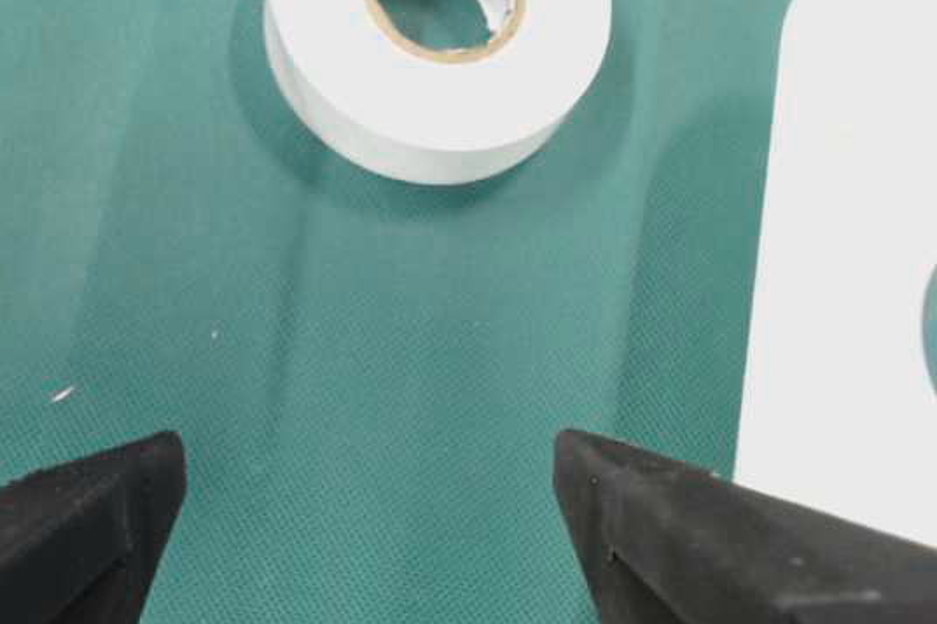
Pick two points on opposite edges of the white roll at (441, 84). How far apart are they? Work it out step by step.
Actual size ~ 6.8 cm
Endpoints: (278, 84), (589, 84)
Size in the image = 589 - 278 = 311 px
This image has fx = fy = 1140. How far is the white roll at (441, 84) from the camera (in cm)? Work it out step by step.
Distance from the camera = focal length * actual size / size in the image = 1140 * 6.8 / 311 = 24.9 cm
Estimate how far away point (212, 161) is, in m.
0.250
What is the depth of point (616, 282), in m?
0.258
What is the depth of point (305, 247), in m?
0.249
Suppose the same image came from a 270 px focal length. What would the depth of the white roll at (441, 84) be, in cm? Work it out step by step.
Distance from the camera = focal length * actual size / size in the image = 270 * 6.8 / 311 = 5.9 cm
